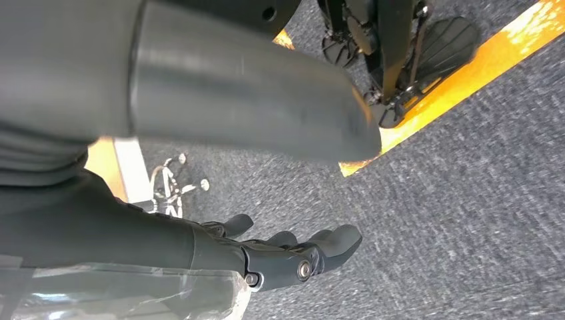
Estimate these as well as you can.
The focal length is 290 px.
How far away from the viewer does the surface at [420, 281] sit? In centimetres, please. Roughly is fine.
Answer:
60 centimetres
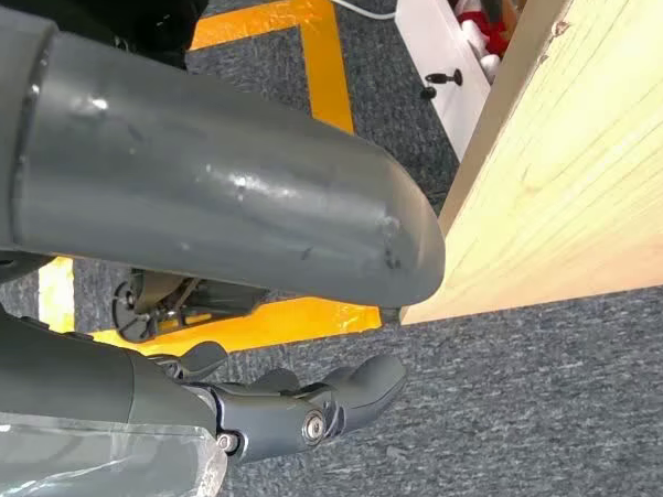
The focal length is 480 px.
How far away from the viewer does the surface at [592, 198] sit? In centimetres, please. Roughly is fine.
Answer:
24 centimetres
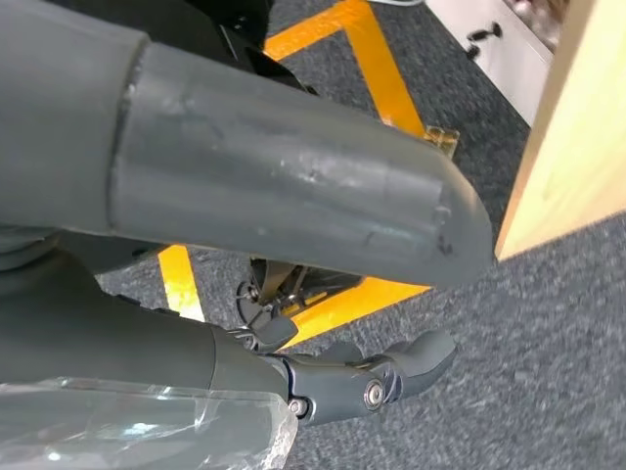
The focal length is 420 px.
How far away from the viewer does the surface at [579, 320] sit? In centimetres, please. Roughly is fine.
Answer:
57 centimetres
